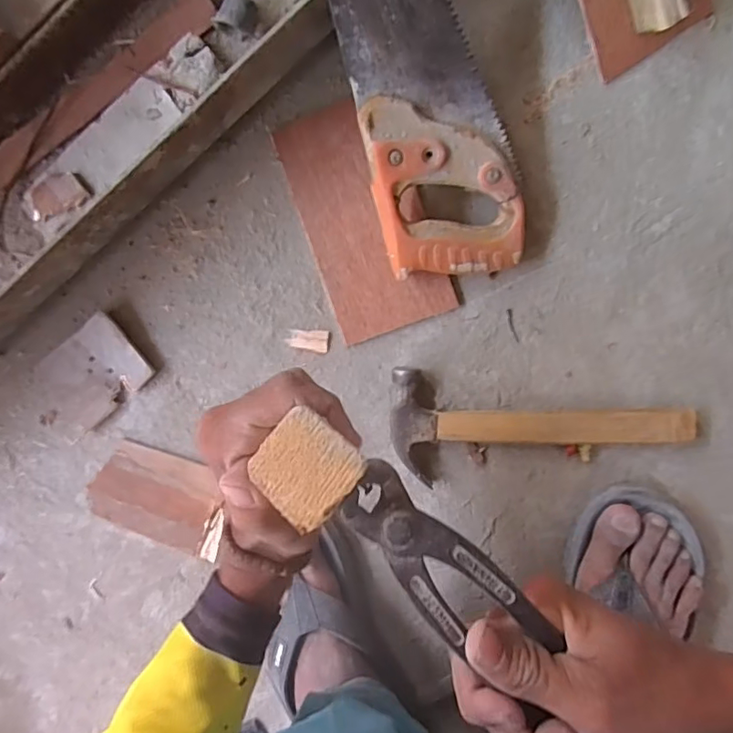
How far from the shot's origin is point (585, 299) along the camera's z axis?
1.487 feet

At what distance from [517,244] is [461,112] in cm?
11.0

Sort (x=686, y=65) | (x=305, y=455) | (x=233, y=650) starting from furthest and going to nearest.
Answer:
(x=686, y=65), (x=233, y=650), (x=305, y=455)

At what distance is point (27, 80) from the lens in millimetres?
410

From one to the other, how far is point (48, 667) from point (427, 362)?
47.7 cm

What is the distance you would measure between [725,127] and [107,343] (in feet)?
1.801

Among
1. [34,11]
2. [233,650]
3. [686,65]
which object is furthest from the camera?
[686,65]

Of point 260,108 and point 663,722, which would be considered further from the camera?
point 260,108

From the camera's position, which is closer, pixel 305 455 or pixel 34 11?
pixel 305 455

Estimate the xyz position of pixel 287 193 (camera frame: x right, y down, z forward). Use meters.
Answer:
(-0.068, -0.149, 0.463)

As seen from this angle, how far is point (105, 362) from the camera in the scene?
0.486 meters

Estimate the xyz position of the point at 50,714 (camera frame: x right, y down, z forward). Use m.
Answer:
(-0.315, 0.346, 0.533)

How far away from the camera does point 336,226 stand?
0.461m

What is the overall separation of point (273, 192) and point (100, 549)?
0.370 meters

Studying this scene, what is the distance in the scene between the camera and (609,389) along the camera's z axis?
45.8 centimetres

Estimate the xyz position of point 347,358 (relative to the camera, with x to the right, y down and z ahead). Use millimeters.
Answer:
(-17, -7, 480)

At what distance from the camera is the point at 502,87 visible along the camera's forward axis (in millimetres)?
446

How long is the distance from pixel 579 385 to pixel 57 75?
49.1 centimetres

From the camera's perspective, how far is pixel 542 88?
1.449 feet

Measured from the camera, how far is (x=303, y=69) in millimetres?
458

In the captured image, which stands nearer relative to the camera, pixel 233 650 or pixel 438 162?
pixel 233 650

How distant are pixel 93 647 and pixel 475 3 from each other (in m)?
0.683

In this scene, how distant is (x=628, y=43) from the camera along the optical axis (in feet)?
1.374
